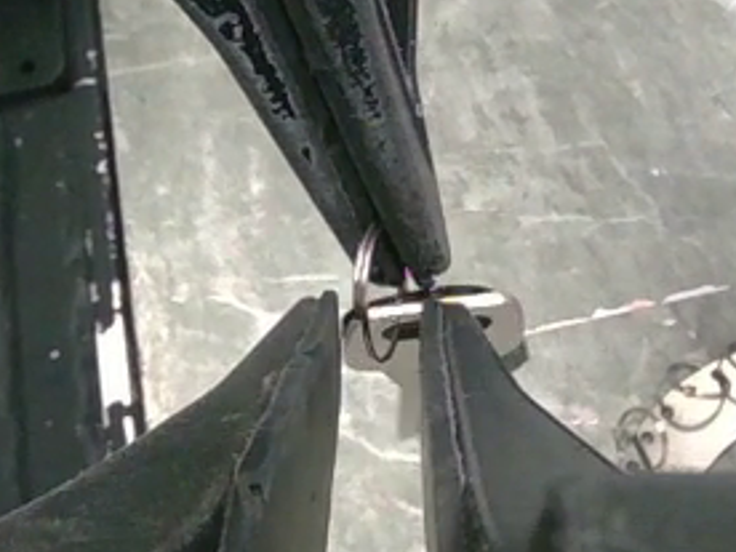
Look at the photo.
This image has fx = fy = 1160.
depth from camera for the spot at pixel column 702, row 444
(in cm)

I'd estimate 40.1 cm.

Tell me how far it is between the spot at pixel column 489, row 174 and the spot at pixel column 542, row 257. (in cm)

Straight line: 3.9 cm.

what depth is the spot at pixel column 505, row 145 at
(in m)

Estimated at 0.445 m.

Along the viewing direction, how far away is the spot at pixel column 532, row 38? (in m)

It's 0.457 m away.

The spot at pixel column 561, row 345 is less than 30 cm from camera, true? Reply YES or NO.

NO

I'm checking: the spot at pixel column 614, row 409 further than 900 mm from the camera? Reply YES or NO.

NO

